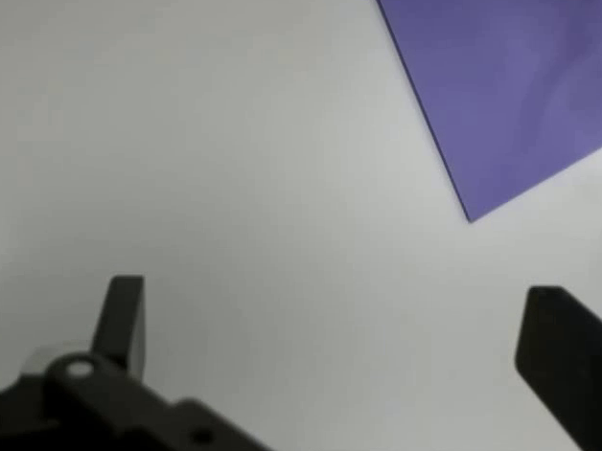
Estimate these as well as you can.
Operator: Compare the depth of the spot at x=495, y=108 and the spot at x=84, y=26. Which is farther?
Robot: The spot at x=495, y=108
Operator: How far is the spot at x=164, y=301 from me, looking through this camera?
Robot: 336 millimetres
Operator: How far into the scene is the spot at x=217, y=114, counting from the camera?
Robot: 320 millimetres
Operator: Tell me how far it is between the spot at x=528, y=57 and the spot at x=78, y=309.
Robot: 253 millimetres
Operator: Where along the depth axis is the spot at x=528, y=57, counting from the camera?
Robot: 367 millimetres
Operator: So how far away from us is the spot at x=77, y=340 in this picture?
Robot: 326 millimetres
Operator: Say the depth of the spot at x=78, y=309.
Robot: 322 millimetres
